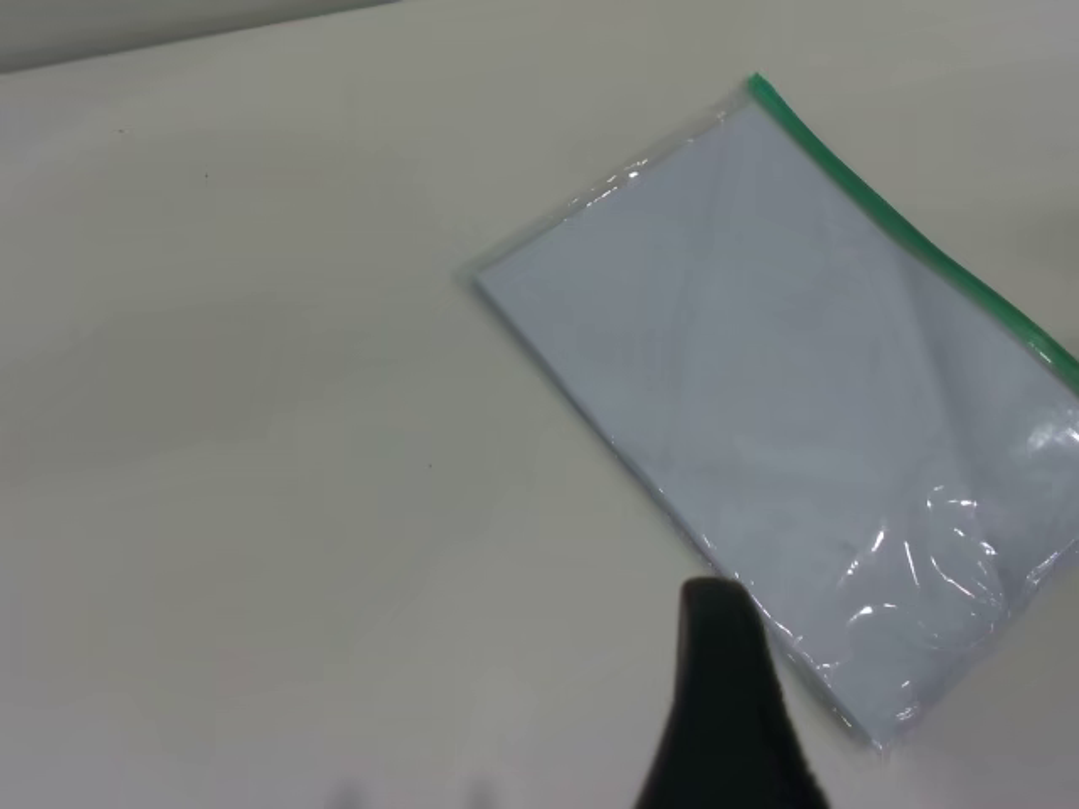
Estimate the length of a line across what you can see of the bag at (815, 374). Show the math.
Actual span ≈ 31.4 cm
Opposite edges: (635, 162), (1017, 612)
Apparent span = √((1017 - 635)² + (612 - 162)²) = 590 px
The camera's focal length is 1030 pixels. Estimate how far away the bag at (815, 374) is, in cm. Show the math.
Depth = focal length × actual span / apparent span = 1030 × 31.4 / 590 = 54.8 cm
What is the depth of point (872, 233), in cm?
60.3
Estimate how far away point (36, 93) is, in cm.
54.9
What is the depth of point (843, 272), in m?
0.589
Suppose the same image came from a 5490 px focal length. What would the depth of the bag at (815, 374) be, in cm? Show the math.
Depth = focal length × actual span / apparent span = 5490 × 31.4 / 590 = 292.2 cm
